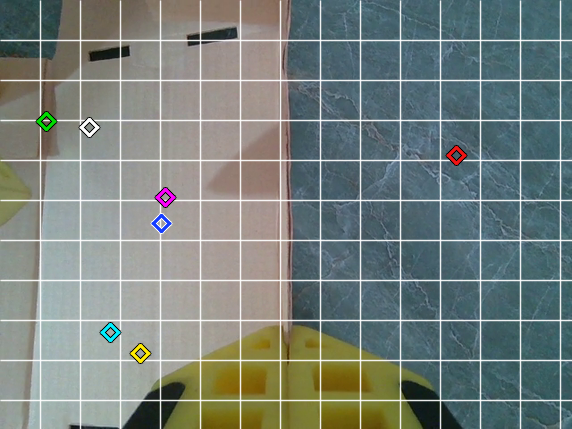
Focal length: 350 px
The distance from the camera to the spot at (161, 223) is 12.3 centimeters.
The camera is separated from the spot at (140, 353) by 12.4 centimeters.
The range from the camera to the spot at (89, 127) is 12.9 centimeters.
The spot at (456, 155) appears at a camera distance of 16.3 centimeters.
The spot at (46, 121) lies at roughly 13.3 centimeters from the camera.
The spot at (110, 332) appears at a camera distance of 12.6 centimeters.
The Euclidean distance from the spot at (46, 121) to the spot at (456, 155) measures 17.5 centimeters.
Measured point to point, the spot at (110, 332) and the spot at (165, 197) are 5.4 centimeters apart.
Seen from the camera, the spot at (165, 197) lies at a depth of 12.3 centimeters.
